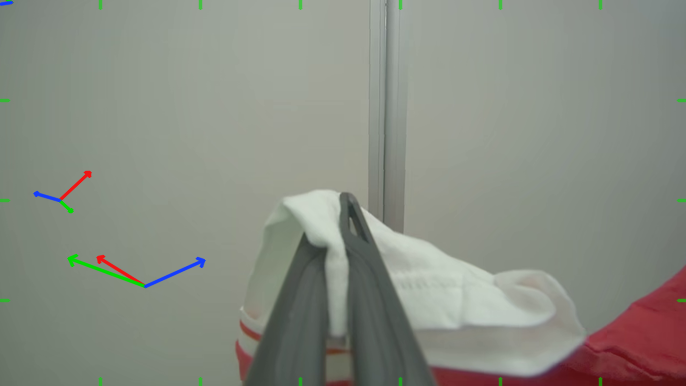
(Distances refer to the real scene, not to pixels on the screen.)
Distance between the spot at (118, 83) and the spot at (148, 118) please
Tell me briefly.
Close to 6.0 cm.
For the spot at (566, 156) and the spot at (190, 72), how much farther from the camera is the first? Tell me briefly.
18.6 cm more distance.
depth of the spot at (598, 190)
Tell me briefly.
Roughly 59.9 cm from the viewpoint.
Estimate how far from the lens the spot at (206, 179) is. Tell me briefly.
Close to 38.8 cm.
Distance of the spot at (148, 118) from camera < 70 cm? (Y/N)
Y.
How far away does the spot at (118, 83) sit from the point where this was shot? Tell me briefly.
Depth: 35.2 cm.
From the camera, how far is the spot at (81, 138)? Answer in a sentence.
It's roughly 34.2 cm from the lens.
